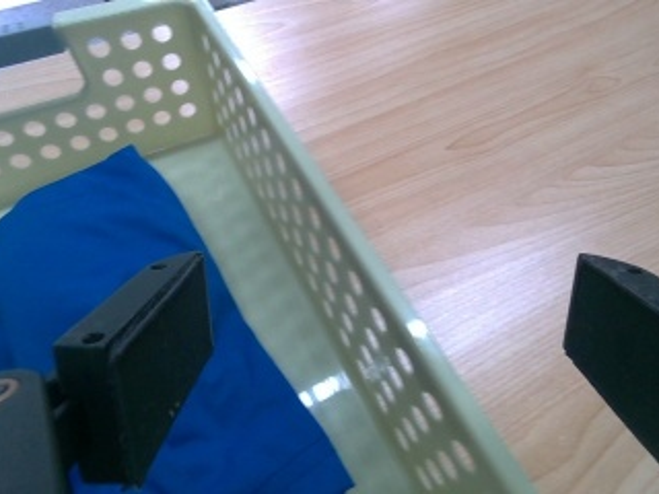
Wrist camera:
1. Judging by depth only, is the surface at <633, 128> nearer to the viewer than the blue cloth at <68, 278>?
No
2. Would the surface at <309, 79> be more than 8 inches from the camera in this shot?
Yes
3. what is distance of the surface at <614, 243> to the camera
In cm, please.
Approximately 23.8 centimetres
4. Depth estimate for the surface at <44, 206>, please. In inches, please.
Approximately 8.5 inches
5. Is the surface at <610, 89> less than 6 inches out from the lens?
No
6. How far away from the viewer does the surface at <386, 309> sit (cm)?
Approximately 13.2 centimetres
